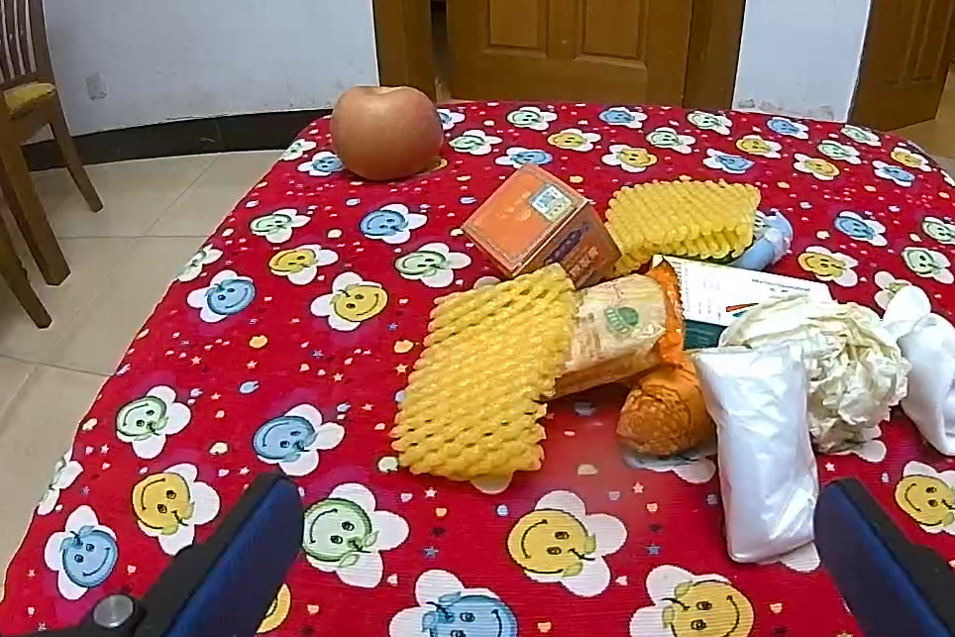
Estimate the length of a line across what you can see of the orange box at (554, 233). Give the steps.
Real size ≈ 4.5 cm
Endpoints: (511, 278), (588, 199)
Apparent size = sqrt((588 - 511)^2 + (278 - 199)^2) = 110 px
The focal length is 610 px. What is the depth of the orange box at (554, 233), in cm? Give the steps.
Depth = focal length * real size / apparent size = 610 * 4.5 / 110 = 25.0 cm
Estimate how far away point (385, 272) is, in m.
0.306
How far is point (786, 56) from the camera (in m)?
1.466
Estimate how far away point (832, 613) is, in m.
0.166
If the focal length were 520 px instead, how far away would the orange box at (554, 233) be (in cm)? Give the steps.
Depth = focal length * real size / apparent size = 520 * 4.5 / 110 = 21.3 cm
